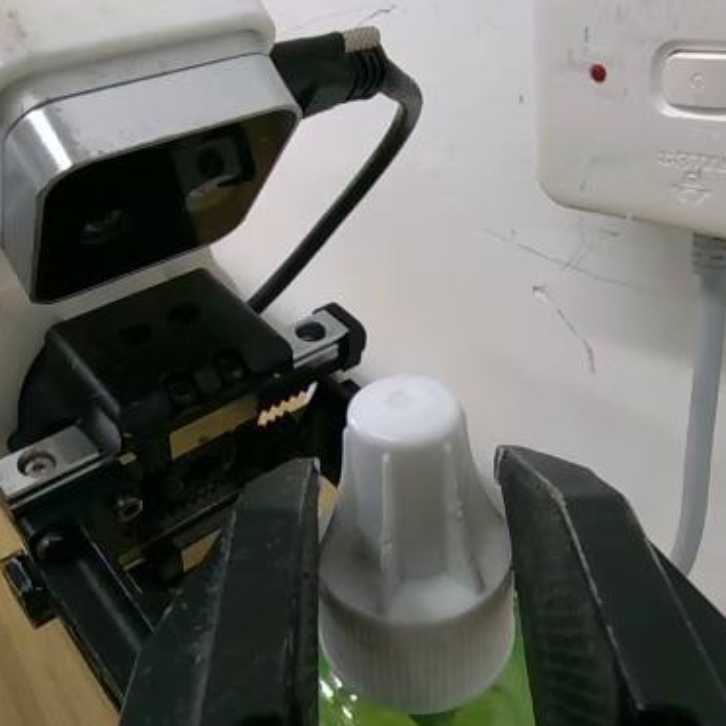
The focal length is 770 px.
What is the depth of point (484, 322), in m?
0.31
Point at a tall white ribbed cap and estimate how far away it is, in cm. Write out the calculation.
Location: (416, 594)
Opposite edges: (417, 377), (417, 713)
Size in pixels = 713 - 377 = 336 px
Physical size: about 4.3 cm
Depth = focal length * physical size / size in pixels = 770 * 4.3 / 336 = 9.9 cm
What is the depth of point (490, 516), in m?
0.10
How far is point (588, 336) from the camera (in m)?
0.27
